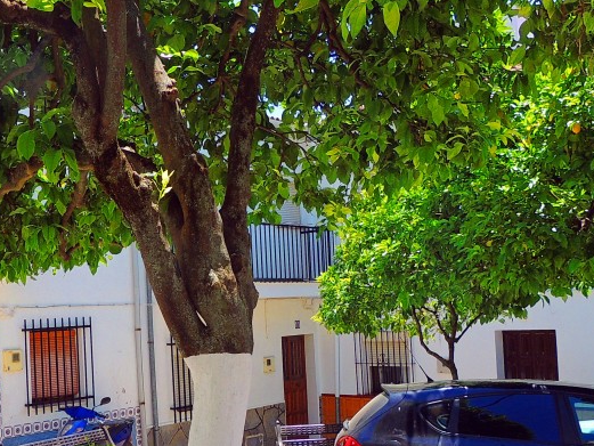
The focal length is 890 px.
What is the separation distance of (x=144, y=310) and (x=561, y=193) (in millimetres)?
8295

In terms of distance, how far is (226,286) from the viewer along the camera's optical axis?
4.00 m

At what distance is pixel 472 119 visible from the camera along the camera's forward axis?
5886 millimetres

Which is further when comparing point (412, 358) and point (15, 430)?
point (412, 358)

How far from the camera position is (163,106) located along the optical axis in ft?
14.1

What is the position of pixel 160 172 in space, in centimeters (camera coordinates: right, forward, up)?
(-67, 434, 25)

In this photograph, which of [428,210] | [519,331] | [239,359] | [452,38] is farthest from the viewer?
[519,331]

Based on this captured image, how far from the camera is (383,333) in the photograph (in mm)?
18100

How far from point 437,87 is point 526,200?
2.96 meters

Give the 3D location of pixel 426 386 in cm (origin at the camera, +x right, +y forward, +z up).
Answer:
(111, 775, -141)

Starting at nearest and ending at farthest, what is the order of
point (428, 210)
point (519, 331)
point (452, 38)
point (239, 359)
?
point (239, 359), point (452, 38), point (428, 210), point (519, 331)

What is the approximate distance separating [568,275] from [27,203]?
15.0ft

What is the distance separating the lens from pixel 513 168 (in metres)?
8.38

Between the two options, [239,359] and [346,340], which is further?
[346,340]

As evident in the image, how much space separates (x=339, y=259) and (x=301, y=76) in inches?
335

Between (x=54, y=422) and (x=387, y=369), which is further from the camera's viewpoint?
(x=387, y=369)

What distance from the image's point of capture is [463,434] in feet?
24.1

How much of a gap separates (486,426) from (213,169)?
10.7ft

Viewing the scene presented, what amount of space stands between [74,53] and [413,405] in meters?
4.42

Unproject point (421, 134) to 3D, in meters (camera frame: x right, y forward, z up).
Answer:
(0.76, 5.73, 0.55)

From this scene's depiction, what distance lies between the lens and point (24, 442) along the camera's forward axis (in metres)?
11.6

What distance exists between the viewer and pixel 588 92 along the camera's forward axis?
25.9 feet

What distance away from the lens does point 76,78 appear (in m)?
4.33
